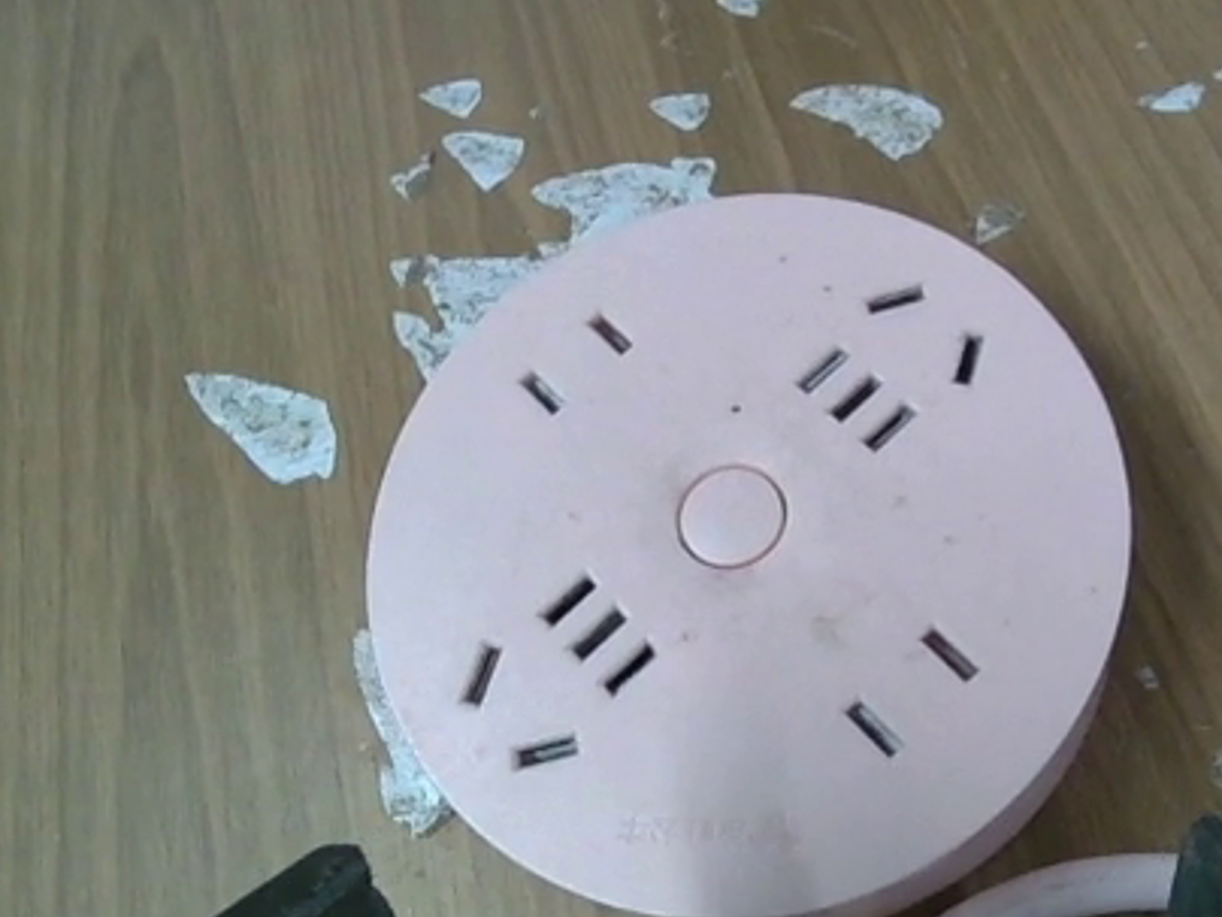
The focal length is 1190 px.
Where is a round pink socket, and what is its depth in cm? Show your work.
Pixel: (748, 573)
Opposite edges: (391, 456), (1106, 661)
Size in the image = sqrt((1106 - 391)^2 + (661 - 456)^2) = 744 px
Actual size ≈ 9.8 cm
Depth = focal length * actual size / size in the image = 1190 * 9.8 / 744 = 15.7 cm
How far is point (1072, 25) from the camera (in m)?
0.21
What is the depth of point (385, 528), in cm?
15.9
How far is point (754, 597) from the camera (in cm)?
14.8
